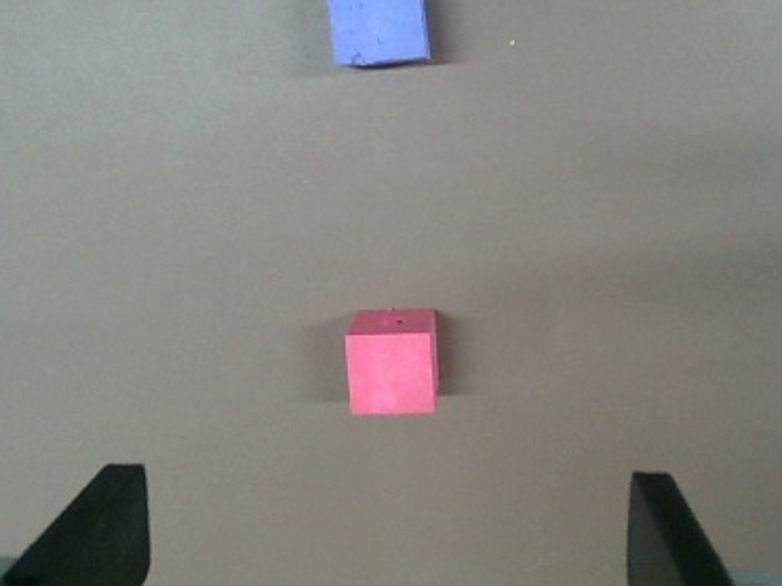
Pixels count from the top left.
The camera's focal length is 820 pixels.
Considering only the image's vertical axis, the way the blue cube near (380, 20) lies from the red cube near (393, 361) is up.
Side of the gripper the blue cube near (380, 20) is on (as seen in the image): left
